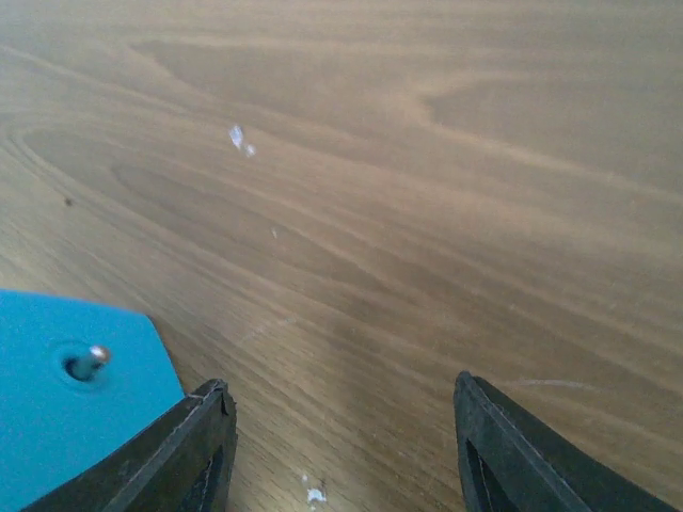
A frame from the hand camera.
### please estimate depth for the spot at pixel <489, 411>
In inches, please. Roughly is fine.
About 3 inches.

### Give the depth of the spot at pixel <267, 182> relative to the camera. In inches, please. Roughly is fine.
About 7 inches.

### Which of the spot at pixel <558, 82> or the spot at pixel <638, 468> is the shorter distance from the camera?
The spot at pixel <638, 468>.

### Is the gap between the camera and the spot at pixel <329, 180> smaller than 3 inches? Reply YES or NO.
NO.

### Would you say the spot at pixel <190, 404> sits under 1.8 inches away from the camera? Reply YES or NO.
NO.

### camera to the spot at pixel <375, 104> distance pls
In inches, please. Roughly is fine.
About 6 inches.

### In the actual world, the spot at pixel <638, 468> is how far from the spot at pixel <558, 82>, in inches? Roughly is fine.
About 4 inches.

